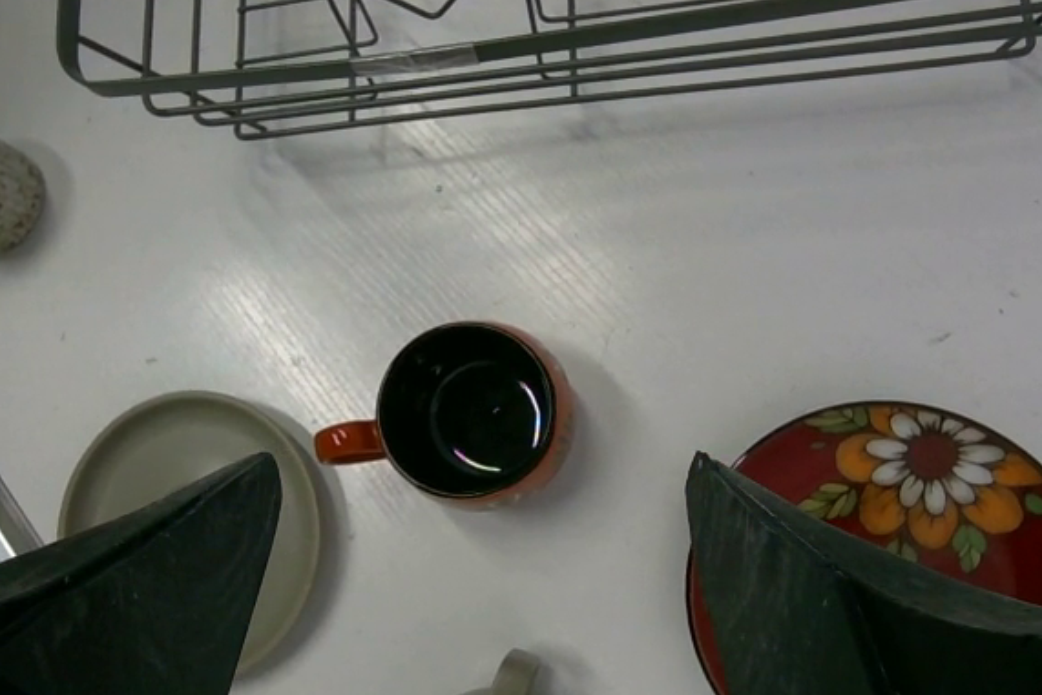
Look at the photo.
To fix the centring error on the red floral plate located at (915,478), should the camera be rotated right or left? Answer: right
Which way should the red floral plate located at (915,478) slide to reach the farther side edge of the photo, left or right? Answer: left
